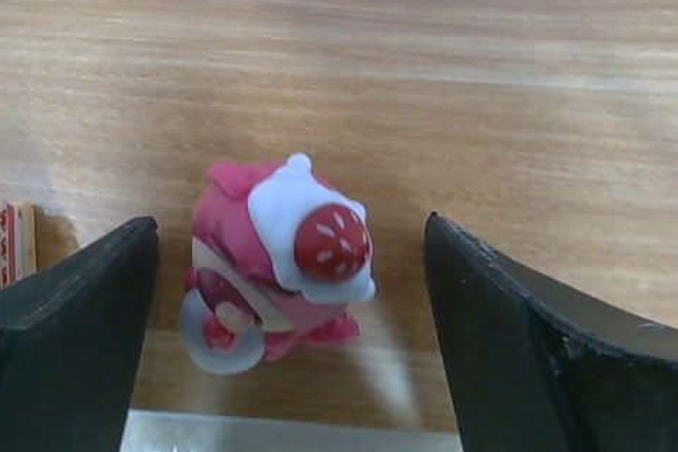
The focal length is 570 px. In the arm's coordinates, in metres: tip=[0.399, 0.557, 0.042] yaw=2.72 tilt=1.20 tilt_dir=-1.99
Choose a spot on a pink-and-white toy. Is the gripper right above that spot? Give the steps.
Pink-and-white toy: at (277, 273)
Going straight down, the gripper lands at: (288, 228)
Error right in the picture ≈ -0.001 m
Error up in the picture ≈ -0.018 m
Picture right, in the arm's axes = (cos(yaw), sin(yaw)) = (cos(2.72), sin(2.72)) = (-0.912, 0.409)
Picture up, in the arm's axes = (-sin(yaw), cos(yaw)) = (-0.409, -0.912)
Move = error right · picture right + error up · picture up = -0.001 · (-0.912, 0.409) + (-0.018) · (-0.409, -0.912) = (0.008, 0.016) m
Target = tip + move = (0.399, 0.557) + (0.008, 0.016) = (0.407, 0.573) m
Distance to move = √(0.008² + 0.016²) = 0.018 m
Lined up (within 0.02 m)? 0.018 < 0.02, so yes
